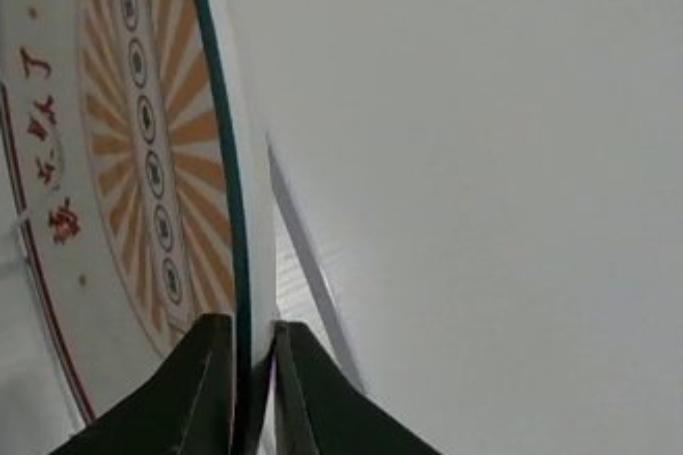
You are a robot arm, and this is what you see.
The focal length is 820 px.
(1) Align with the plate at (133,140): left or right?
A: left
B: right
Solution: A
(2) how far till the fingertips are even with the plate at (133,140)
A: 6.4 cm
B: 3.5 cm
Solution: A
